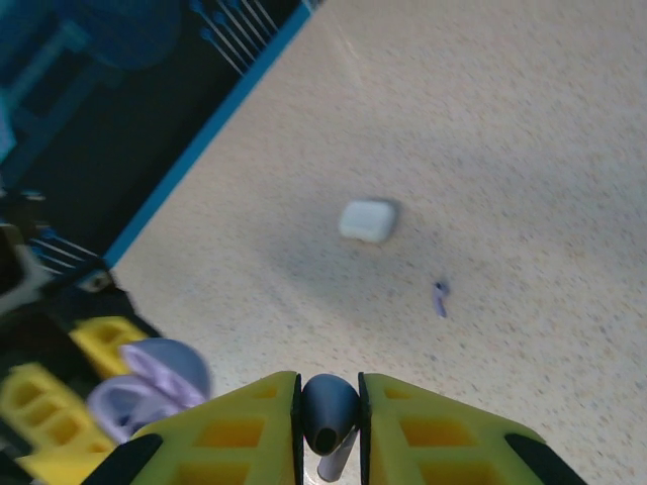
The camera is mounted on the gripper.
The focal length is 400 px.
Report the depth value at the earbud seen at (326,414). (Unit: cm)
Looks like 8.0 cm.

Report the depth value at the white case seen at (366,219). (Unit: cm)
Looks like 40.6 cm.

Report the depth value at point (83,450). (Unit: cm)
Looks like 15.0 cm.

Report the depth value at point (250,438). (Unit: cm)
Looks like 7.0 cm.

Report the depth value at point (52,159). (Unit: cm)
Looks like 61.0 cm.

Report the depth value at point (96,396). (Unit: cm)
Looks like 15.8 cm.

